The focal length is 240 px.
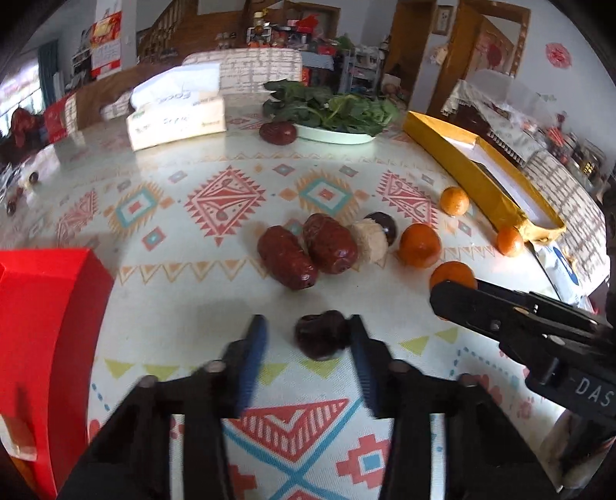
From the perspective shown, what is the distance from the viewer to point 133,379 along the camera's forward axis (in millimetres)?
96

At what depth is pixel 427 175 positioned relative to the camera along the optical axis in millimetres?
279

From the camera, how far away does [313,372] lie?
11.8 centimetres

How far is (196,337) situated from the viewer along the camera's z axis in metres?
0.121

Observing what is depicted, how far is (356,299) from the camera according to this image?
149mm

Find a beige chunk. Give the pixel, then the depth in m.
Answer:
(371, 241), 0.144 m

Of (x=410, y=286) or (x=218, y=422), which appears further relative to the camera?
(x=410, y=286)

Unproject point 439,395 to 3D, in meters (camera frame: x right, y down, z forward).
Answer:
(0.045, 0.046, 0.061)

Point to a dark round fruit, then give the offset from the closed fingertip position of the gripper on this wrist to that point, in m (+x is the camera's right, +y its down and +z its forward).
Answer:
(385, 227), offset (0.056, -0.057, 0.032)

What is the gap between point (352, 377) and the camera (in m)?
0.118

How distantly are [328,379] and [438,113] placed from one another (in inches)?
112.97

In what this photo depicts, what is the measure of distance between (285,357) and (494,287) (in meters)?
0.131

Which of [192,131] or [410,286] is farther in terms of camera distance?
[192,131]

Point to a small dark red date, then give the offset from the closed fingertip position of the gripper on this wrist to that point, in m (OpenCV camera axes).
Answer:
[319, 334], offset (0.006, 0.001, -0.023)

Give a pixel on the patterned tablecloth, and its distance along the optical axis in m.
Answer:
[215, 309], 0.133 m

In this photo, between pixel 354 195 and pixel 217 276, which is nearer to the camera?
pixel 217 276

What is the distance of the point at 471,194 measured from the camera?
0.866ft

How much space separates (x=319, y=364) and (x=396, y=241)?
11.9cm

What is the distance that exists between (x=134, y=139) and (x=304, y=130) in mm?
237

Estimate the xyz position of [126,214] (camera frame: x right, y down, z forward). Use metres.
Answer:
(-0.171, -0.043, 0.173)

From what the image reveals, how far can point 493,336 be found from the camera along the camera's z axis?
0.075 m

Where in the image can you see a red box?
[46, 309]
